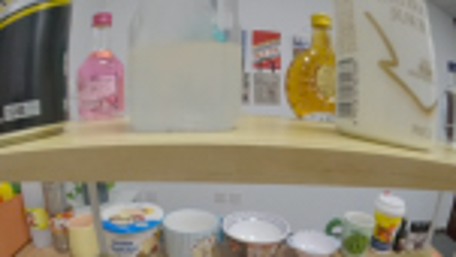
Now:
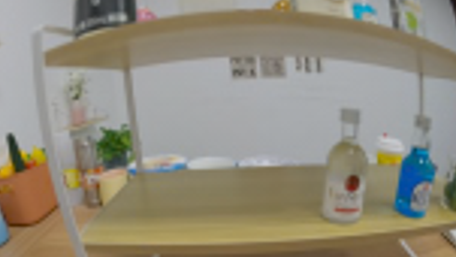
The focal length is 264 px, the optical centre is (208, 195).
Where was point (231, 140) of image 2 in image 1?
hidden
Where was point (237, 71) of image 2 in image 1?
hidden
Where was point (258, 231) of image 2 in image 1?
out of view
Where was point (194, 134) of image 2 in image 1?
hidden
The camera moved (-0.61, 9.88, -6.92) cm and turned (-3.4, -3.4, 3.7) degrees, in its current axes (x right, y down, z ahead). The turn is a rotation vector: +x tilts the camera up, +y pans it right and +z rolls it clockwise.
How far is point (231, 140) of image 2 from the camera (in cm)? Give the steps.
Same point in image 1: hidden, so can't triangulate
Estimated depth ≈ 198.9 cm
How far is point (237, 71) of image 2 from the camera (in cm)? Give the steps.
Same point in image 1: hidden, so can't triangulate
Estimated depth ≈ 178.0 cm
